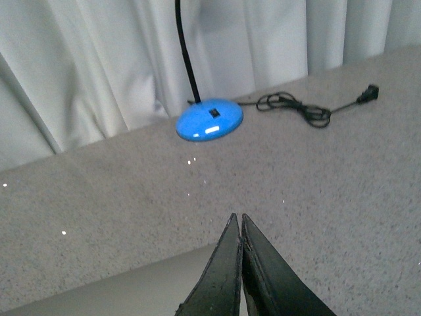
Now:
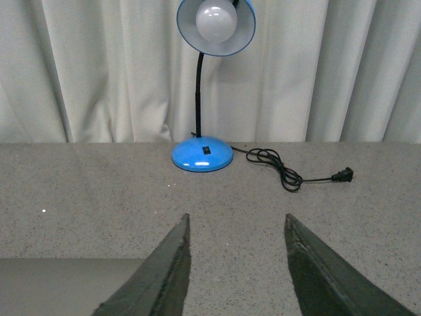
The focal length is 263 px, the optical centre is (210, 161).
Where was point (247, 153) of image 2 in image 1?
[256, 104]
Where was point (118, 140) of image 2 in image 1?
[110, 134]
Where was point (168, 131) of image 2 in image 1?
[161, 107]
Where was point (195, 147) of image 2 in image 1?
[199, 114]
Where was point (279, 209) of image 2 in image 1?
[318, 148]
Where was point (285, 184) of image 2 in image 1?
[312, 121]
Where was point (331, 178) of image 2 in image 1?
[357, 101]
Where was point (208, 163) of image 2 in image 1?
[220, 126]
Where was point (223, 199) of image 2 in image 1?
[255, 158]
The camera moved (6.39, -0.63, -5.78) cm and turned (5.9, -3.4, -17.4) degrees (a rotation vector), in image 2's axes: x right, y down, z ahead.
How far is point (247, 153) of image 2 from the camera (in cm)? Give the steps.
Match in image 1: (256, 104)
Lens distortion: small
Without the rotation = (256, 104) rotated by (-5.9, 3.4, 17.4) degrees = (282, 149)
Disparity in x = 282 - 247 = 35 px
Pixels from centre = 282 - 210 = 72 px
Depth = (focal length * move right - pixels from centre * move ahead) / disparity = (263 * 6.39 - 72 * (-5.78)) / 35 = (1680.57 - (-416.16)) / 35 = 2096.73 / 35 = 59.9 cm
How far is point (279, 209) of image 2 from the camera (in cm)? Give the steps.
Match in image 1: (318, 148)
Lens distortion: small
Without the rotation = (318, 148) rotated by (-5.9, 3.4, 17.4) degrees = (332, 211)
Disparity in x = 332 - 279 = 53 px
Pixels from centre = 332 - 210 = 122 px
Depth = (focal length * move right - pixels from centre * move ahead) / disparity = (263 * 6.39 - 122 * (-5.78)) / 53 = (1680.57 - (-705.16)) / 53 = 2385.73 / 53 = 45.0 cm
